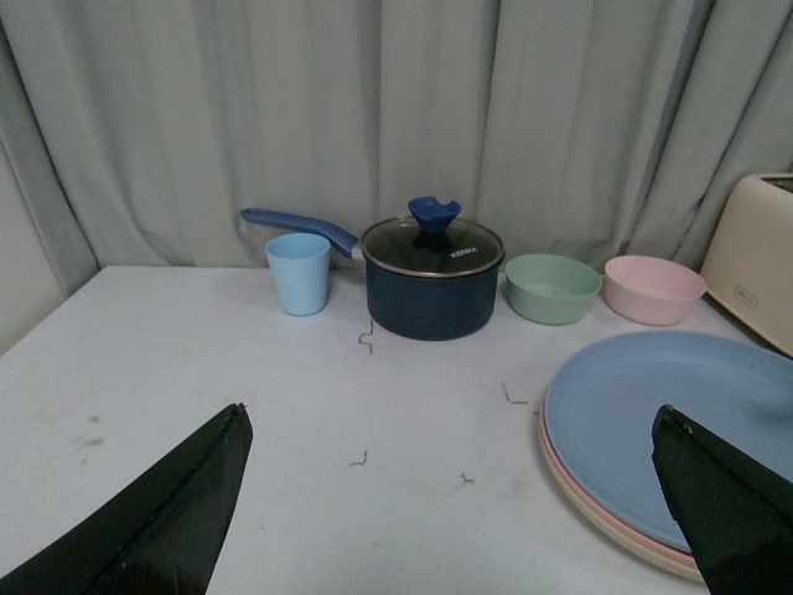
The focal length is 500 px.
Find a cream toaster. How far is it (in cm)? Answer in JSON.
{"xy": [758, 254], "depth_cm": 56.5}
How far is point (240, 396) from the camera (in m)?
0.488
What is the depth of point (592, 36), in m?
0.530
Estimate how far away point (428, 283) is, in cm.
52.2
